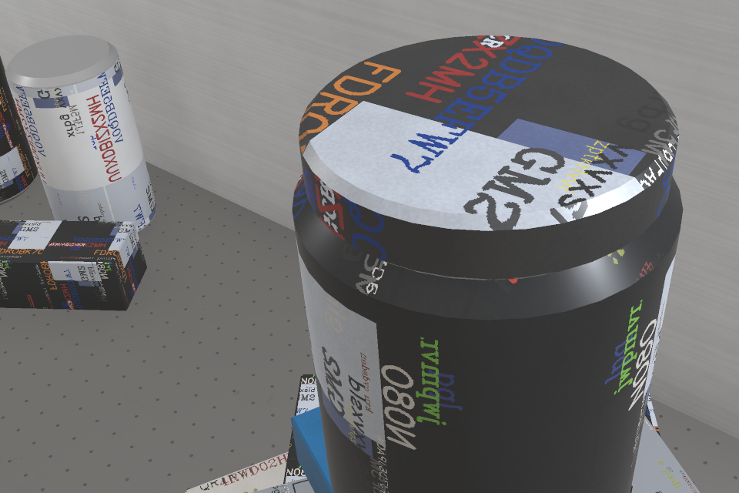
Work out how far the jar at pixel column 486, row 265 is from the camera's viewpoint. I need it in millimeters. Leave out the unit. 160
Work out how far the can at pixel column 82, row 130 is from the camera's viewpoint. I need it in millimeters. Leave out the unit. 526
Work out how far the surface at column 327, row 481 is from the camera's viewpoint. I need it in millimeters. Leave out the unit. 296
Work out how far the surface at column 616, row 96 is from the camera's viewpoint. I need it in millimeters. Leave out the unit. 186
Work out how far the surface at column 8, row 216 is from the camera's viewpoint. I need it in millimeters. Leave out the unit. 615
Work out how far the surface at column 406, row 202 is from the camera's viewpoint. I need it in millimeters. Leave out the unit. 160
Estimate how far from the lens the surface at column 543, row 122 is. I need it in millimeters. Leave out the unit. 180
